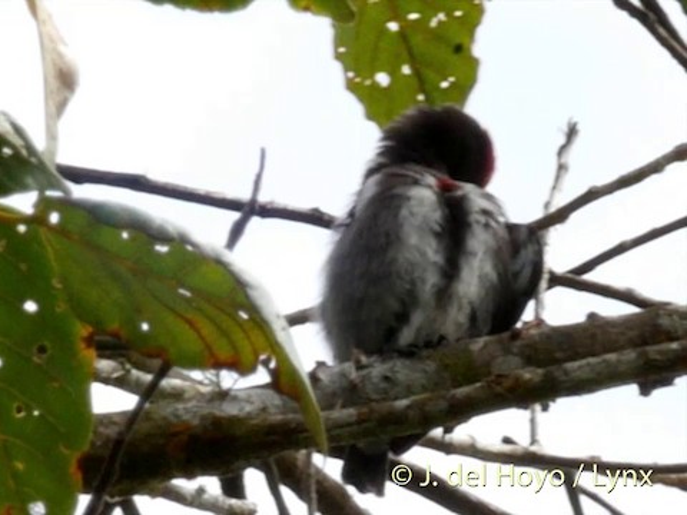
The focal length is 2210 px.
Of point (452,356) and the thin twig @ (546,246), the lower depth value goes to point (452,356).
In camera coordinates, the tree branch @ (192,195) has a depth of 771 mm.
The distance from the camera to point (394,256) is 960 mm.
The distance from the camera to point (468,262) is 966 mm.
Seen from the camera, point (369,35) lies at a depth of 623 mm.
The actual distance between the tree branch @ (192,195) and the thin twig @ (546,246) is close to 238 mm.
